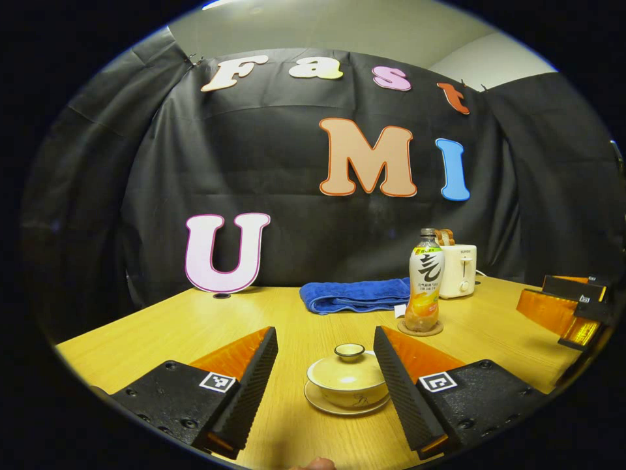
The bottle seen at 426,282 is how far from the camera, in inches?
The depth is 11.2 inches.
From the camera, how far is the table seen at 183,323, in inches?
Around 13.0 inches.
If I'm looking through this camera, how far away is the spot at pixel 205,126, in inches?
Approximately 25.7 inches.
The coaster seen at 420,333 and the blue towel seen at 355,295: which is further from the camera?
The blue towel is the more distant one.
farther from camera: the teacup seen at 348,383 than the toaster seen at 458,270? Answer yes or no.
No
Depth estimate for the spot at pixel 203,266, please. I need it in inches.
Close to 24.8 inches.
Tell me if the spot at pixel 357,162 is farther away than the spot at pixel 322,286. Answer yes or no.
Yes
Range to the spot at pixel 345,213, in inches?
Around 26.8 inches.
